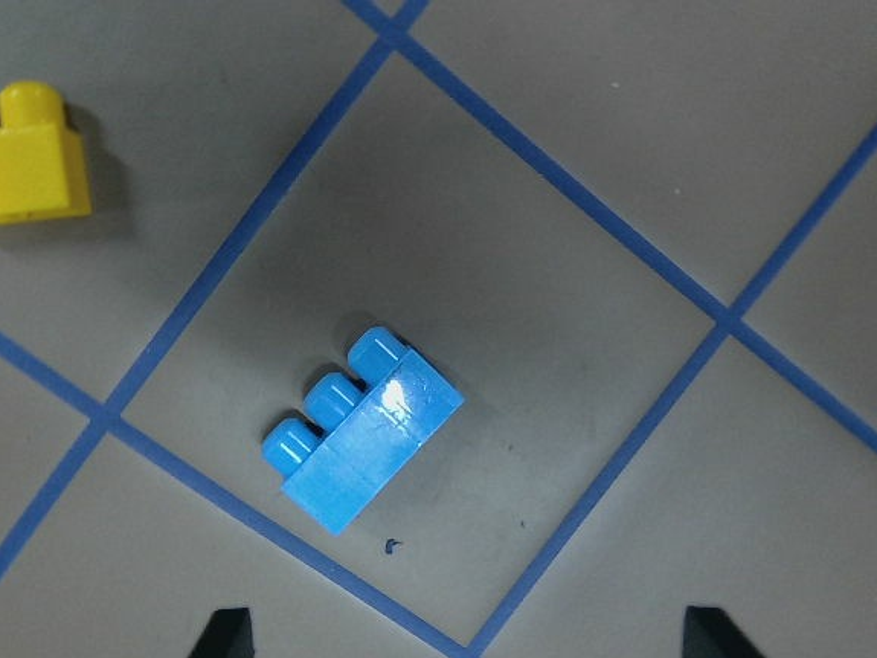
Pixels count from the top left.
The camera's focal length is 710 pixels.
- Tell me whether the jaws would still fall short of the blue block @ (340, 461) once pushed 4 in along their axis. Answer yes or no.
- yes
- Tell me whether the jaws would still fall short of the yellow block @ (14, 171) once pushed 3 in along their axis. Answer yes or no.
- yes
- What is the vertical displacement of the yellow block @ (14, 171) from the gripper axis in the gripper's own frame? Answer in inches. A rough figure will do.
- up 5 in
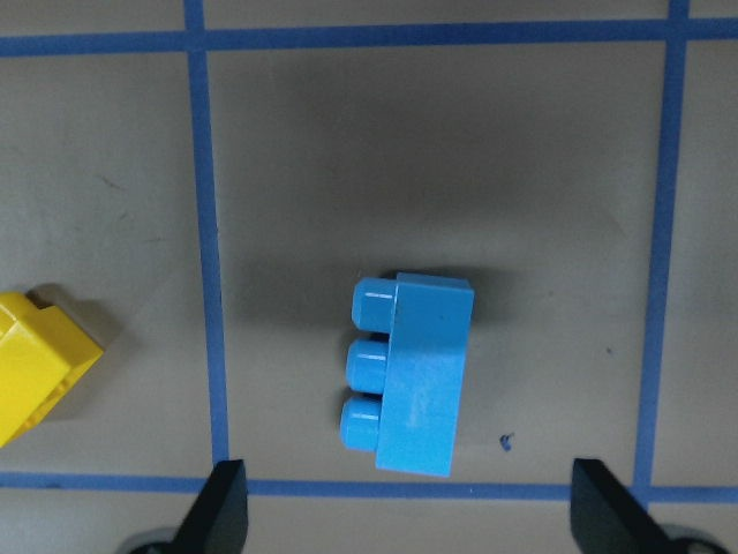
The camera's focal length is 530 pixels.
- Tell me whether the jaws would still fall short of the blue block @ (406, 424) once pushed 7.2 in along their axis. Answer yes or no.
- no
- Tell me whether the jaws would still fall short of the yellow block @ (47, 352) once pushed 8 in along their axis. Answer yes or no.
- no
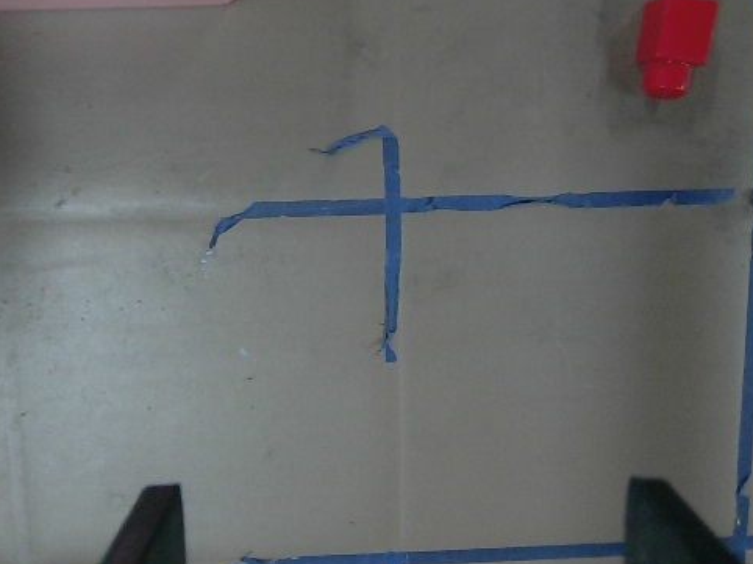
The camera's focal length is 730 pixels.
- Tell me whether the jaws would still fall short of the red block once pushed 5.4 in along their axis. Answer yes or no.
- yes
